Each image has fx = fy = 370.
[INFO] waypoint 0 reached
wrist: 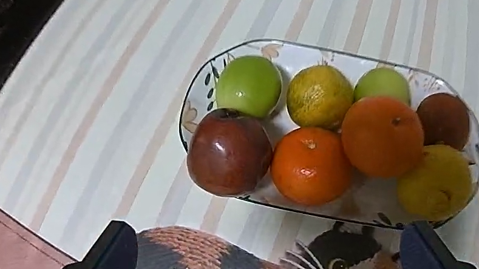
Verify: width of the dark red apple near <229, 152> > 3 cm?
yep
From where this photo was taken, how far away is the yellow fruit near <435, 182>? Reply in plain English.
Approximately 25.3 cm.
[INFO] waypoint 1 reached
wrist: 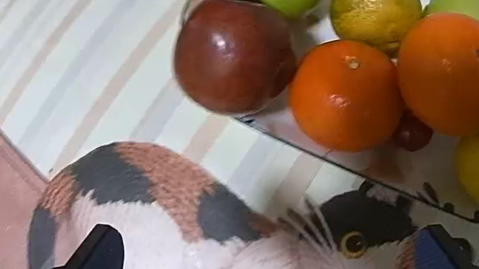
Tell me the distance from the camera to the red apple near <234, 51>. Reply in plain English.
It's roughly 16.7 cm from the lens.
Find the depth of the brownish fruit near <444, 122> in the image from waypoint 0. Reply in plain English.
About 28.7 cm.
